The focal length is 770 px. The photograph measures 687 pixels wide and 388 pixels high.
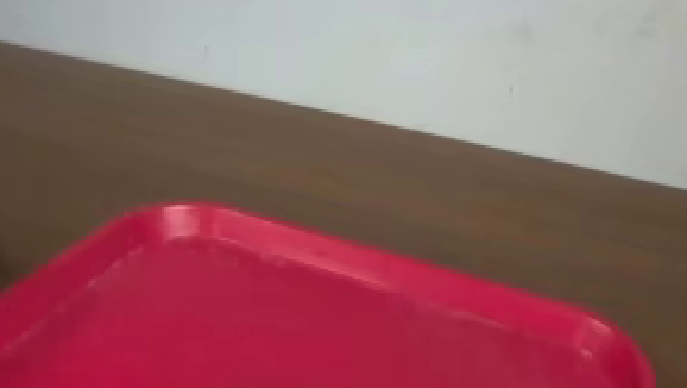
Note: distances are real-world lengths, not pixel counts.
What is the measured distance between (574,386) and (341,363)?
11.5 centimetres

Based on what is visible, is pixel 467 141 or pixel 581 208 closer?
pixel 581 208

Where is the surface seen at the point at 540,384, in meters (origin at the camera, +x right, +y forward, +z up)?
(0.097, 0.369, -0.093)

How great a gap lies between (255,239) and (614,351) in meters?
0.212

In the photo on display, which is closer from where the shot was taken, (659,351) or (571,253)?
(659,351)

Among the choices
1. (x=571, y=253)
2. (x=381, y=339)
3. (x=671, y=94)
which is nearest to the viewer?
(x=381, y=339)

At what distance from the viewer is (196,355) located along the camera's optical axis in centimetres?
37.4

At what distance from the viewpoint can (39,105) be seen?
2.054 ft

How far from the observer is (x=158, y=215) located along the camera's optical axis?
0.463m

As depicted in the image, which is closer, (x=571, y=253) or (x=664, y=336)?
(x=664, y=336)

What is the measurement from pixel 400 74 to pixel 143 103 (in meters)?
0.211

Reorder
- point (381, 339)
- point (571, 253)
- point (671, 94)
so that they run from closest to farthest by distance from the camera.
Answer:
point (381, 339) → point (571, 253) → point (671, 94)

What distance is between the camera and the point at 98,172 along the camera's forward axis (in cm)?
53.6

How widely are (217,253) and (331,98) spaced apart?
0.249 metres

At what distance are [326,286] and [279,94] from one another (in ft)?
0.951

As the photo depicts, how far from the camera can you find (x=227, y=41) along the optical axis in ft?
2.224

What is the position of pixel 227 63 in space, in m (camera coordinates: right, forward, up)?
(-0.099, 0.686, 0.114)

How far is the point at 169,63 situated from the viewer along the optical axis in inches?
27.81

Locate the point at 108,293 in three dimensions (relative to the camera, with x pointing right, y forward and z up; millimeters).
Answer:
(-120, 412, -52)

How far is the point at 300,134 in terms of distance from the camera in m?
0.622

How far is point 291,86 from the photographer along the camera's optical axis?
26.52 inches

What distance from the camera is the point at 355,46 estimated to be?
2.090 ft

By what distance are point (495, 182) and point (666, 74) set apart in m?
0.152
